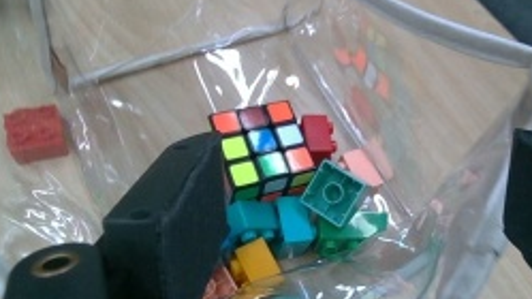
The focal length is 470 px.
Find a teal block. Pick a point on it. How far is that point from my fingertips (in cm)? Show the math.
Where the fingertips would meet: at (363, 155), depth ≈ 11.2 cm
Teal block: at (334, 193), depth ≈ 29.4 cm
Ahead = object depth - fingertip depth = 29.4 - 11.2 = 18.2 cm
Right of the fingertips ≈ -0.4 cm
Down from the fingertips ≈ 3.5 cm
Total distance = √(ahead² + right² + down²) = √(18.2² + (-0.4)² + 3.5²) = 18.5 cm
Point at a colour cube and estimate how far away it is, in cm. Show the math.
Position in the image: (268, 159)
Edge pixels: (253, 107), (277, 195)
Span in pixels = √((277 - 253)² + (195 - 107)²) = 91 px
True span ≈ 5.9 cm
Depth = focal length × true span / span in pixels = 470 × 5.9 / 91 = 30.5 cm
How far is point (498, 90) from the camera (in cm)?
45.1
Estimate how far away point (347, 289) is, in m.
0.310
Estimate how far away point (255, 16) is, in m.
0.431
